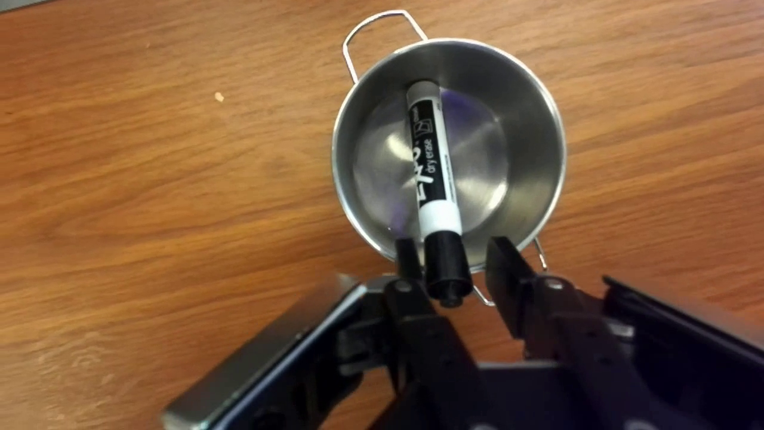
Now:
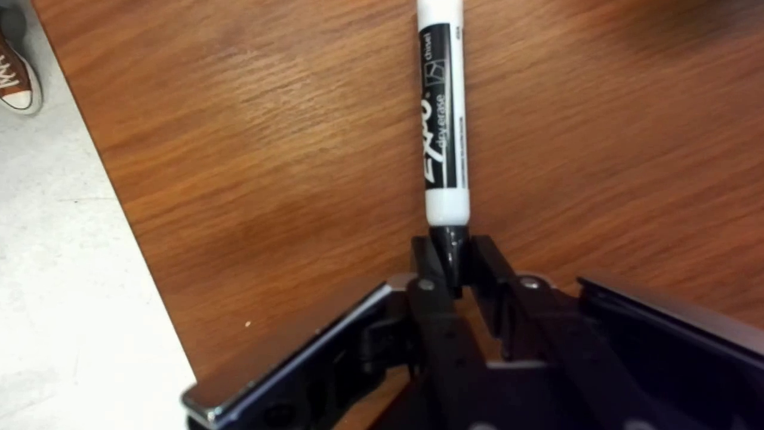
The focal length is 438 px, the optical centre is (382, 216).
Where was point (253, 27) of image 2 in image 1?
[70, 218]
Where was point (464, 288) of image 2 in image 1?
on the gripper
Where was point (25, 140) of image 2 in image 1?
out of view
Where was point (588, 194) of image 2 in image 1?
hidden
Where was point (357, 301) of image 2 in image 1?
on the gripper
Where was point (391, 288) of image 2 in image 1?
on the gripper
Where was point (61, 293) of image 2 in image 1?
out of view
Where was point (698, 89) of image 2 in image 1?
hidden
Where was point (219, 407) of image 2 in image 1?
on the gripper
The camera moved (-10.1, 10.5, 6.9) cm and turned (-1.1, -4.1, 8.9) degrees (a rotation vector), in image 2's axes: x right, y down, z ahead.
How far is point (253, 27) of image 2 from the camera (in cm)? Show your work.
Same point in image 1: (70, 218)
Lens distortion: small
Without the rotation = (70, 218) rotated by (1.1, 4.1, -8.9) degrees = (118, 253)
Shift in y = 253 - 27 = 226 px
Pixels from centre = 253 - 216 = 37 px
Depth = (focal length × move down - pixels from centre × move ahead) / shift = (438 × 10.5 - 37 × 6.9) / 226 = (4599 - 255.3) / 226 = 4343.7 / 226 = 19.2 cm
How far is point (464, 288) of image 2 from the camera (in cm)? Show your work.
Same point in image 1: it moves with the camera, so can't triangulate
Depth by eye ≈ 12.5 cm
